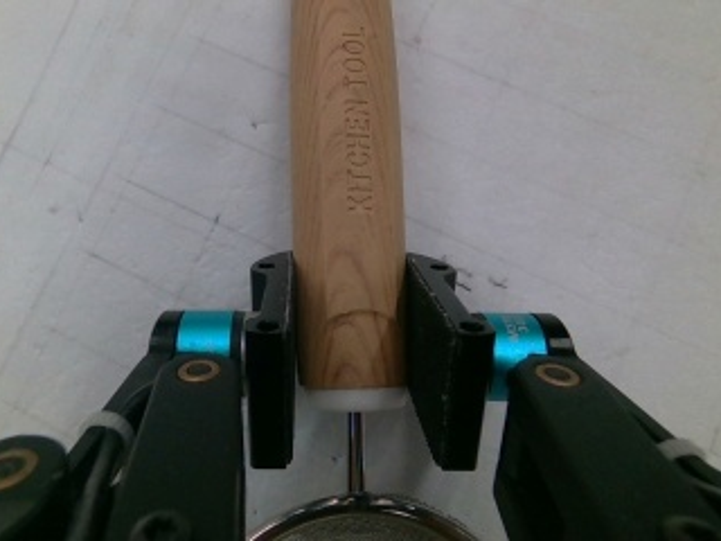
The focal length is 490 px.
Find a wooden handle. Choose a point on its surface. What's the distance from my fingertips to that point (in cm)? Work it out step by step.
Where the fingertips would meet: pixel (343, 303), depth ≈ 11.4 cm
Wooden handle: pixel (345, 129), depth ≈ 8.8 cm
Ahead = object depth − fingertip depth = 8.8 − 11.4 = -2.6 cm
Right of the fingertips ≈ -0.2 cm
Down from the fingertips ≈ -3.3 cm
Distance = √(ahead² + right² + down²) = √((-2.6)² + (-0.2)² + (-3.3)²) = 4.2 cm
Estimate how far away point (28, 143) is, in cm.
11.9
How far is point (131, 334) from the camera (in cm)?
11.2
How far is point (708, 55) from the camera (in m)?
0.114
